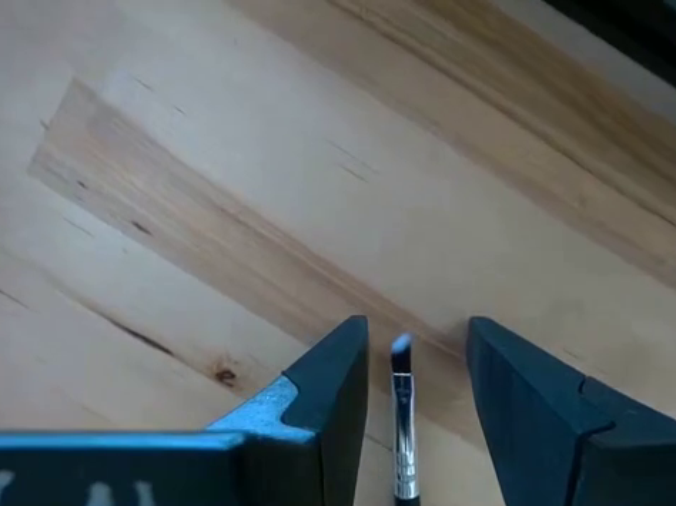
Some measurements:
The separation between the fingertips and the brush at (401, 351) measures 0.007m.
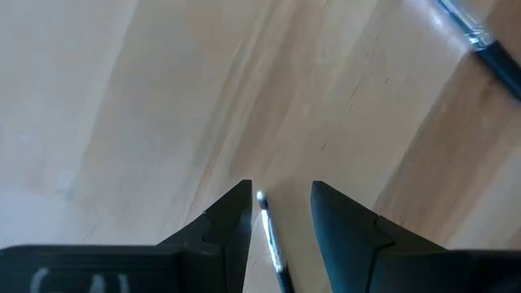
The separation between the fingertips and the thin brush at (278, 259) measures 0.038m.
